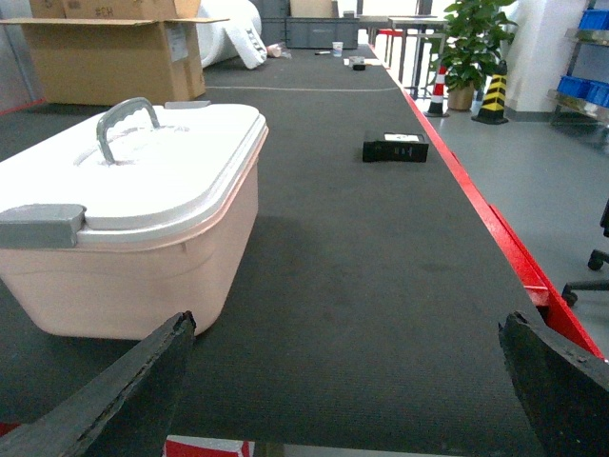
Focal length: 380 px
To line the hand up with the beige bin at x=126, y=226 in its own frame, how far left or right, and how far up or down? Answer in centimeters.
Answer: Left 14.3 cm / down 5.8 cm
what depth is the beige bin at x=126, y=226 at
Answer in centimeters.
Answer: 27.1 cm
